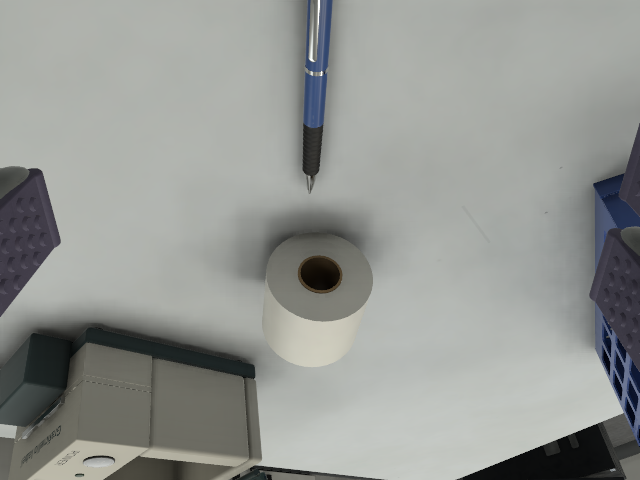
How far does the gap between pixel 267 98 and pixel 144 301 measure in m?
0.186

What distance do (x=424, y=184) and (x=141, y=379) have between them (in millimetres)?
232

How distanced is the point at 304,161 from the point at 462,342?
280 millimetres

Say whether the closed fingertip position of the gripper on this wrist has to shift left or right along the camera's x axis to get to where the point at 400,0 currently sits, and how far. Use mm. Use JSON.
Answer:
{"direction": "right", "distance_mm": 31}

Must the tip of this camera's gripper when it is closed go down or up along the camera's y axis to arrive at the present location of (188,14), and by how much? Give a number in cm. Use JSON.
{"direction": "up", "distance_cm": 8.3}

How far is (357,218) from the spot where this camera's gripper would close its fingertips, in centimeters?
23.2

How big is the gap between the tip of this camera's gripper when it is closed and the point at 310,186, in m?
0.193

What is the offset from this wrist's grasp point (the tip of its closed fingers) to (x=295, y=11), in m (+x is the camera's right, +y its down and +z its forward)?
(-0.012, -0.086, 0.116)

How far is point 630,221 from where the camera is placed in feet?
1.140

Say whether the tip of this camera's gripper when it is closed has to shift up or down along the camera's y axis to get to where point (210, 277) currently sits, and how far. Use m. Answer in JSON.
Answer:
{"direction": "down", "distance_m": 0.031}

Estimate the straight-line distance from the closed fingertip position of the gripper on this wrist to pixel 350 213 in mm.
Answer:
227

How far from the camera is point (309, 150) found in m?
0.298

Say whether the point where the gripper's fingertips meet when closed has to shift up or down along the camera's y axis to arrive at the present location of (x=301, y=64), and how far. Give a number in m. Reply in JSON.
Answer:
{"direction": "up", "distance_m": 0.071}

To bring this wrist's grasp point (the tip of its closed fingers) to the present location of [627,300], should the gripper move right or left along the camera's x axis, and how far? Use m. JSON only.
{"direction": "right", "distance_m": 0.060}

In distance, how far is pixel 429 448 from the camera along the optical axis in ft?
2.465

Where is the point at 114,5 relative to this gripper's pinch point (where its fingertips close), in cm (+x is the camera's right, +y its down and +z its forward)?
(-8.2, -8.4, 10.4)

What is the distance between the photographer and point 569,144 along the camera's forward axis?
335 millimetres

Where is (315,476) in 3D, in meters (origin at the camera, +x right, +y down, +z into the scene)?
(-0.023, 1.218, 3.110)

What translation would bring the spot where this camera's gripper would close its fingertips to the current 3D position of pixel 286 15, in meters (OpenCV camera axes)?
(-0.016, -0.085, 0.117)

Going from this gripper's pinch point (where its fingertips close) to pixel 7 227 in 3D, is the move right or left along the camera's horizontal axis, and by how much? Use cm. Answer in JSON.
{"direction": "left", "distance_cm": 6.1}
